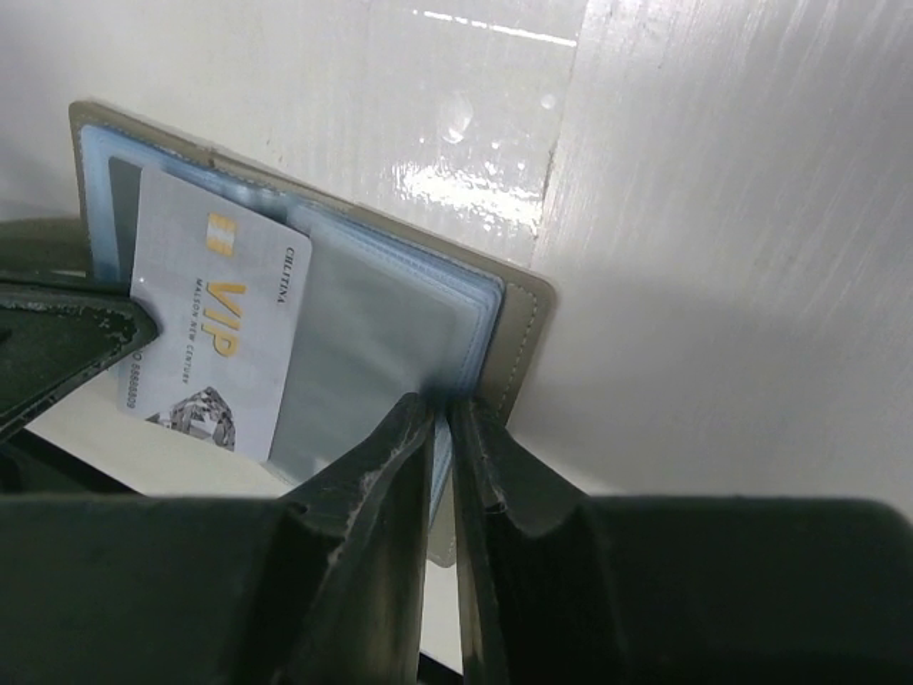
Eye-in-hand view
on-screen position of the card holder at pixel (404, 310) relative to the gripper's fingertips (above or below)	above
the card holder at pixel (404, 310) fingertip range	0.03 m
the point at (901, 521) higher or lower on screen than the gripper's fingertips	lower
